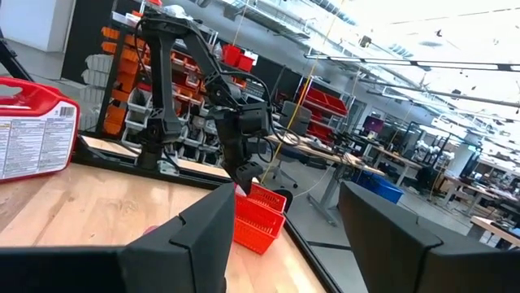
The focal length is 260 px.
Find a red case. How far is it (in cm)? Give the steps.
Location: (33, 133)
Opposite edges: (39, 84), (39, 174)
Apparent size = 174 - 84 = 90 px
Real size ~ 17.3 cm
Distance = focal length * real size / apparent size = 260 * 17.3 / 90 = 50.0 cm
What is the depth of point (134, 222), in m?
0.499
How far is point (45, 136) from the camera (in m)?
0.493
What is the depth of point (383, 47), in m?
5.140
